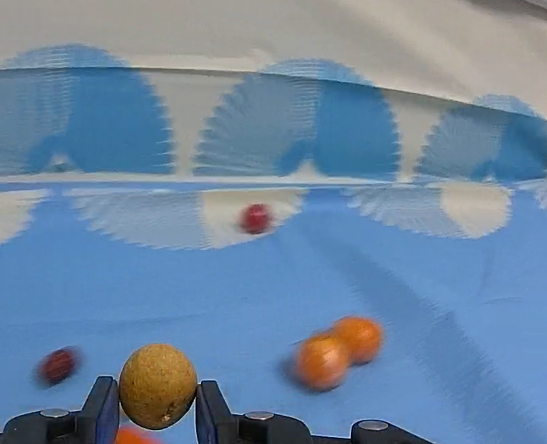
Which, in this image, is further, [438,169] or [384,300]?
[438,169]

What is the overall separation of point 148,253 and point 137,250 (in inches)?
0.46

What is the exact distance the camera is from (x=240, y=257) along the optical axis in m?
0.488

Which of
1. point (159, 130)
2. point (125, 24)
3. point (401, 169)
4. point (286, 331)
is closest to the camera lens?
point (286, 331)

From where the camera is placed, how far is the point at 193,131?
23.50 inches

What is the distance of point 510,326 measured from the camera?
423mm

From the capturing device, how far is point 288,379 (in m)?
0.352

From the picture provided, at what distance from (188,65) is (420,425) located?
17.66 inches

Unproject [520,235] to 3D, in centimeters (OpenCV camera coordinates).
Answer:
(30.4, 0.9, 58.1)

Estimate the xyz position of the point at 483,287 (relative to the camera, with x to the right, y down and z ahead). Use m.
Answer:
(0.209, 0.059, 0.477)

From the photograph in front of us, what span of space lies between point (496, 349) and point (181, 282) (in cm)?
27.7

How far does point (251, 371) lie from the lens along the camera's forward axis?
355 mm

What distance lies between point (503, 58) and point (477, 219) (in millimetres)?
260

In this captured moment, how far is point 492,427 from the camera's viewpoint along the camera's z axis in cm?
31.5

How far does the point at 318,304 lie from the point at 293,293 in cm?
2.4

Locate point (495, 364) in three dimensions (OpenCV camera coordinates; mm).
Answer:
(178, 104, 367)

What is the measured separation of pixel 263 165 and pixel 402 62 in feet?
0.759

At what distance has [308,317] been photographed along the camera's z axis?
0.416m

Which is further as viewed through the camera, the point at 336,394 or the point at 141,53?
the point at 141,53

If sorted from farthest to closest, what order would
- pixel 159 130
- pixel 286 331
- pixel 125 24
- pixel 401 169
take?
1. pixel 401 169
2. pixel 159 130
3. pixel 125 24
4. pixel 286 331

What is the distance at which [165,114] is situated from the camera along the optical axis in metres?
0.582

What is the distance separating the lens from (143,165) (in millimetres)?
592

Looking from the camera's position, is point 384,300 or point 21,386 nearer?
point 21,386
